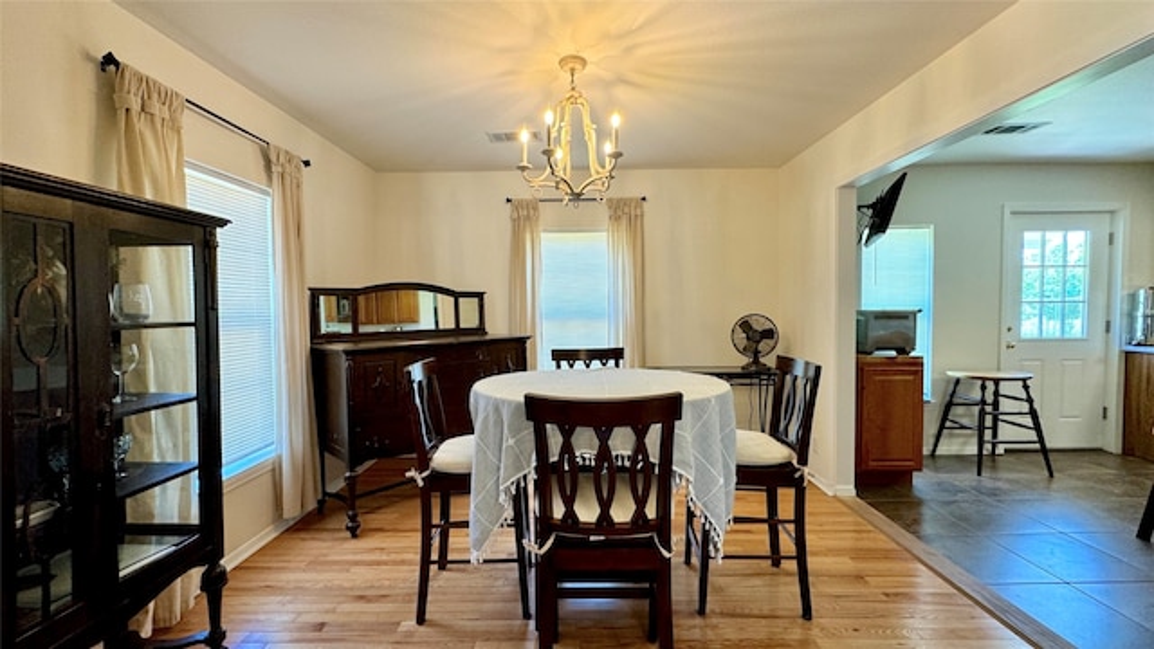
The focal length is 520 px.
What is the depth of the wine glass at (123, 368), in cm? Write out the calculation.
Opposite edges: (121, 344), (121, 402)
Actual size ≈ 17.9 cm
Apparent size = 402 - 344 = 58 px
Depth = focal length · actual size / apparent size = 520 · 17.9 / 58 = 160.5 cm
